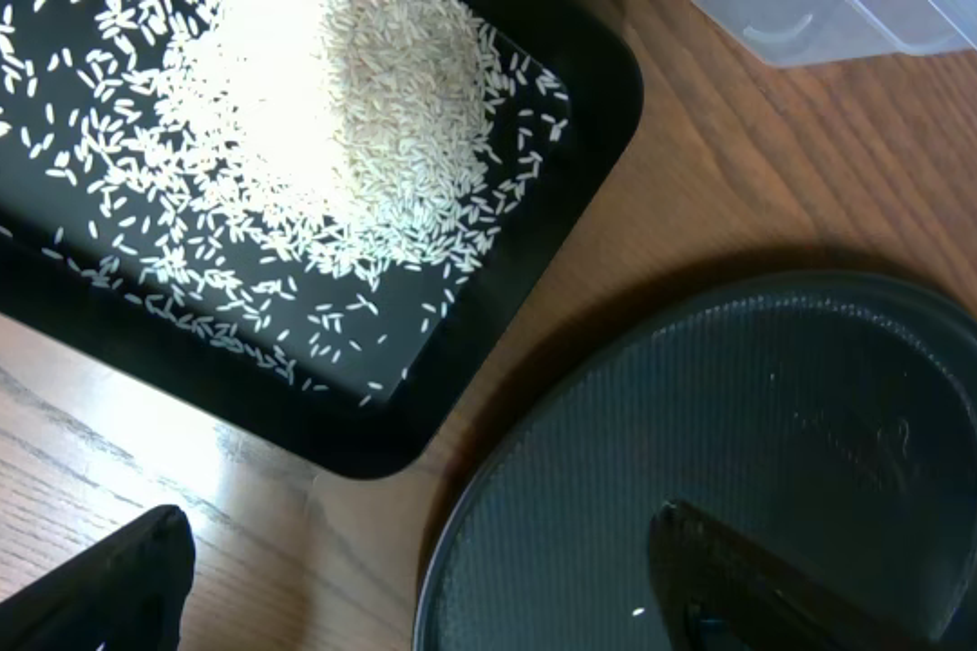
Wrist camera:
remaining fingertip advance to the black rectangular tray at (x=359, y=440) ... 13.2 cm
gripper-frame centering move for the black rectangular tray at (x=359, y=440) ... 2.6 cm to the left, 8.0 cm down
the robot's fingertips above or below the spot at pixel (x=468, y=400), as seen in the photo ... below
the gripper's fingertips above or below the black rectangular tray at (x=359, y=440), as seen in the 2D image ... below
